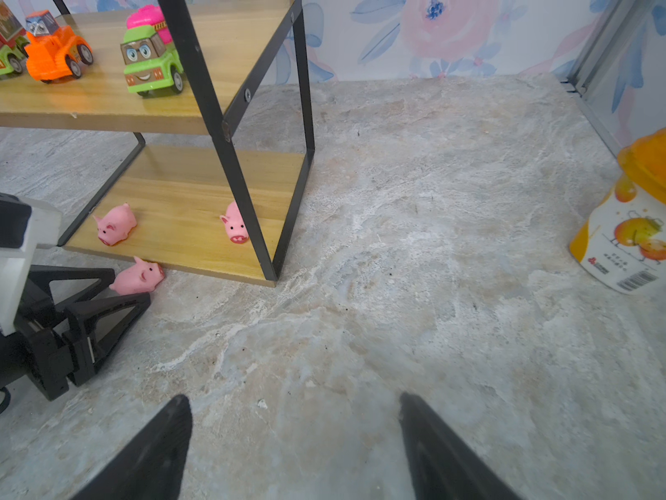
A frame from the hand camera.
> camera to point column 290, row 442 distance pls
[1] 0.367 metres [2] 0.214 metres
[2] 0.214 metres
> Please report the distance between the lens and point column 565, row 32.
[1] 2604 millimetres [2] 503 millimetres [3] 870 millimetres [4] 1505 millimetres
[2] 503 millimetres
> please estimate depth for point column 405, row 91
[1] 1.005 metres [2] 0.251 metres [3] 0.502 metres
[3] 0.502 metres
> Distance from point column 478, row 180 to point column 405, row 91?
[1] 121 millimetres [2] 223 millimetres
[2] 223 millimetres
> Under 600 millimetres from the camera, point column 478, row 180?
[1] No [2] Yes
[2] Yes
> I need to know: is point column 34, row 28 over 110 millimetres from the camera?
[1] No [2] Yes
[2] Yes
